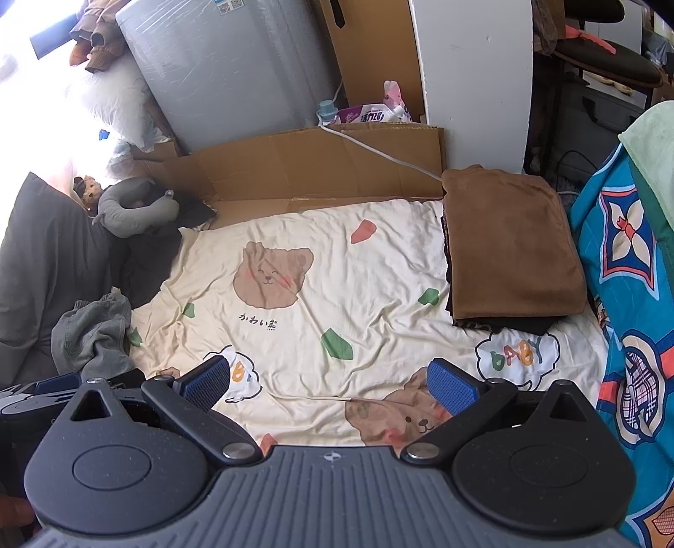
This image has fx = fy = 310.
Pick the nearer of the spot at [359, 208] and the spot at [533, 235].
spot at [533, 235]

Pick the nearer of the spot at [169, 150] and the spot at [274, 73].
spot at [274, 73]

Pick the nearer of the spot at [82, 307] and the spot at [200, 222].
spot at [82, 307]

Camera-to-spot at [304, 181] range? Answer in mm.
857

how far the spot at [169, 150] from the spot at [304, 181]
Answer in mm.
465

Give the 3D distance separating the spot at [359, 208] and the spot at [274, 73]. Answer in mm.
425

